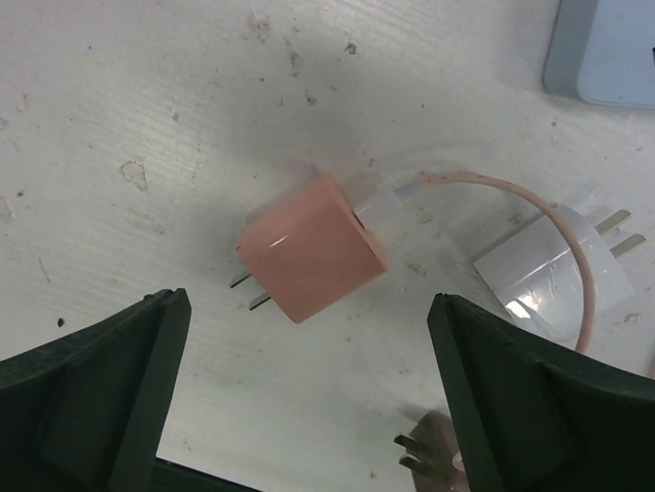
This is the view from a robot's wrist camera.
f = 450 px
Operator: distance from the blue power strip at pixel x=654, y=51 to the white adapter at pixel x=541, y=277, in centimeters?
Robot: The segment joining the blue power strip at pixel x=654, y=51 and the white adapter at pixel x=541, y=277 has a length of 7.9 cm.
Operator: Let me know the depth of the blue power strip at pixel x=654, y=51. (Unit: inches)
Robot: The blue power strip at pixel x=654, y=51 appears at a camera distance of 5.3 in.
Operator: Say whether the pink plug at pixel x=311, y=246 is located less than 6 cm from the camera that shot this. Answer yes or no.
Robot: no
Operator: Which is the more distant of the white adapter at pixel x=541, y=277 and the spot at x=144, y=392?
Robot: Ranking the white adapter at pixel x=541, y=277 and the spot at x=144, y=392 by depth, the farther comes out as the white adapter at pixel x=541, y=277.
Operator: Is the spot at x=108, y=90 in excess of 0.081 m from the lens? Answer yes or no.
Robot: yes
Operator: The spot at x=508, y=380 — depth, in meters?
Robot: Relative to the camera, the spot at x=508, y=380 sits at a depth of 0.093 m.
